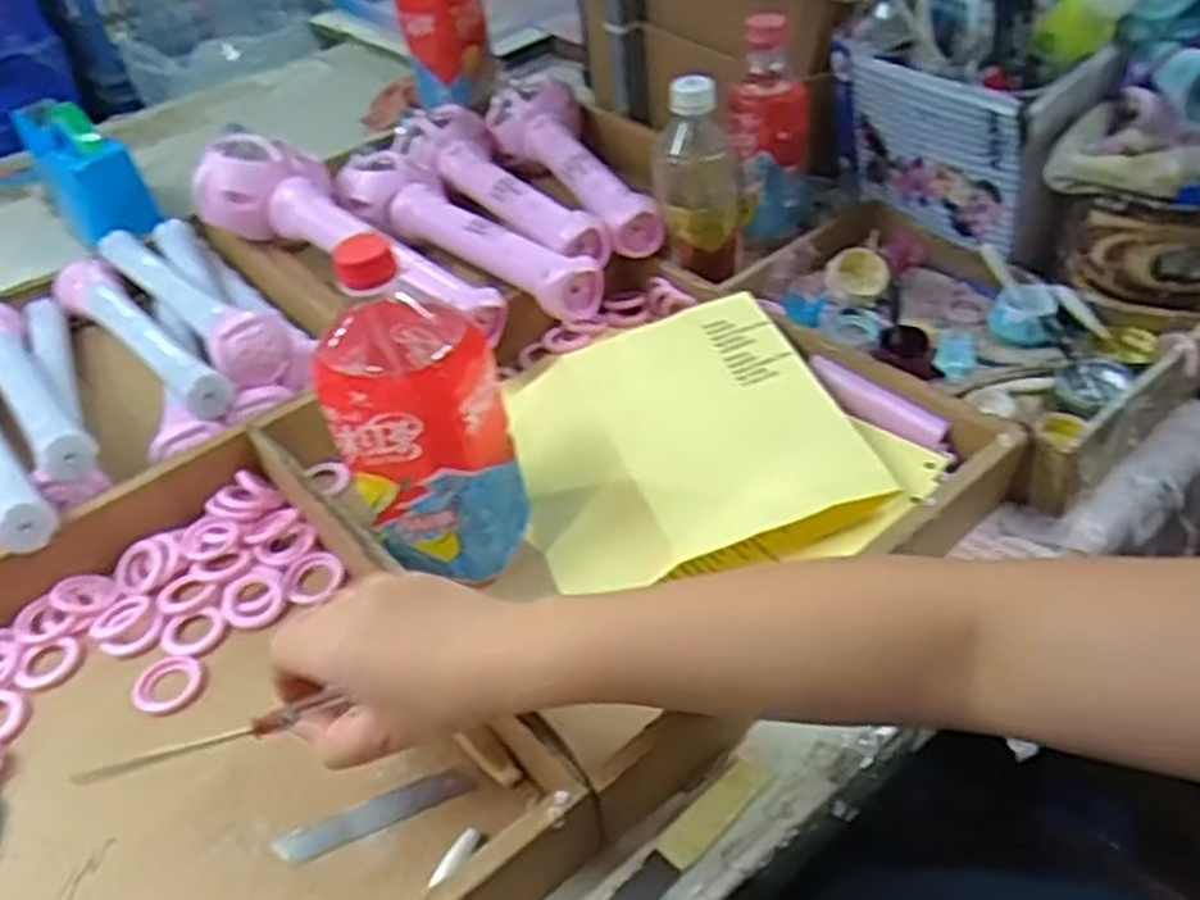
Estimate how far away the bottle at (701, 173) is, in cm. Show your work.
Edge pixels: (687, 74), (703, 250)
True size ≈ 13.8 cm
Size in pixels = sqrt((703 - 687)^2 + (250 - 74)^2) = 177 px
Focal length ≈ 950 px
Depth = focal length * true size / size in pixels = 950 * 13.8 / 177 = 74.1 cm
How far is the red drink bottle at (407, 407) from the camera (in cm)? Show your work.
Edge pixels: (356, 233), (475, 583)
True size ≈ 20.9 cm
Size in pixels = sqrt((475 - 356)^2 + (583 - 233)^2) = 370 px
Depth = focal length * true size / size in pixels = 950 * 20.9 / 370 = 53.7 cm
